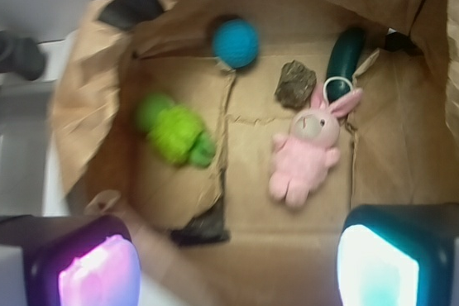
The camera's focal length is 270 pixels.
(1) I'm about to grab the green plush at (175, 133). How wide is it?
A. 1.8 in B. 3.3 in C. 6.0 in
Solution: A
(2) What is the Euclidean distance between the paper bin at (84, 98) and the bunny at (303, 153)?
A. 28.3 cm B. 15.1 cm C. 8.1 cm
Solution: B
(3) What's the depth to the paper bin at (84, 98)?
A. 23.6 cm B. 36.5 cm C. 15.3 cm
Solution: C
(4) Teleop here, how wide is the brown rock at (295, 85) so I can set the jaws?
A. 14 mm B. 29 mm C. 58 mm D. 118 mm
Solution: B
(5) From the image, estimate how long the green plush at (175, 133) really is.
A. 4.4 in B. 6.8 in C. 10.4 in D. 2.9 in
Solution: D
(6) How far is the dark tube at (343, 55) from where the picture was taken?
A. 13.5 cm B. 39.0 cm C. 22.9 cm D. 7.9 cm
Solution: C
